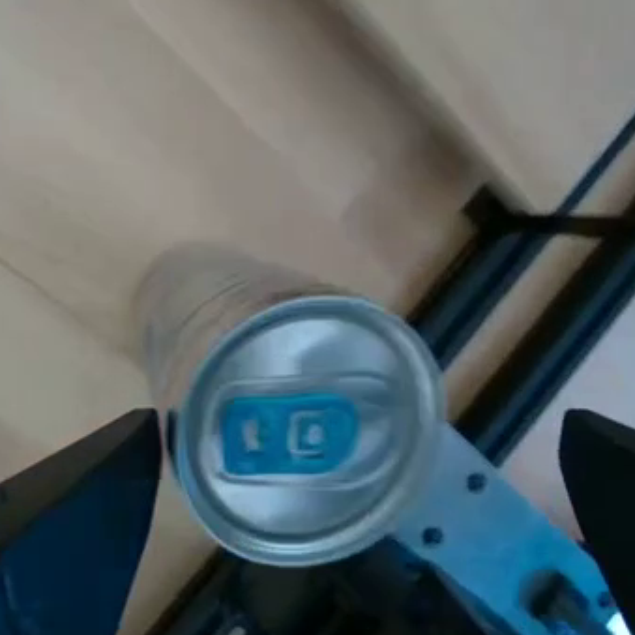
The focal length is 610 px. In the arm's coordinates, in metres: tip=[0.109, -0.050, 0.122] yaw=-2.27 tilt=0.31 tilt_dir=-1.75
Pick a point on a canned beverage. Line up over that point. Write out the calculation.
Canned beverage: pixel (291, 371)
Where the gripper would land: (362, 433)
Gap right in the image ≈ -0.013 m
Gap up in the image ≈ 0.012 m
Image right, in the arm's axes = (cos(yaw), sin(yaw)) = (cos(-2.27), sin(-2.27)) = (-0.644, -0.765)
Image up, in the arm's axes = (-sin(yaw), cos(yaw)) = (0.765, -0.644)
Move = gap right × image right + gap up × image up = -0.013 × (-0.644, -0.765) + 0.012 × (0.765, -0.644) = (0.018, 0.002) m
New position = tip + move = (0.109, -0.050) + (0.018, 0.002) = (0.127, -0.048) m
Distance to move = √(0.018² + 0.002²) = 0.018 m
Lined up before the move (within 0.02 m)? 0.018 < 0.02, so yes
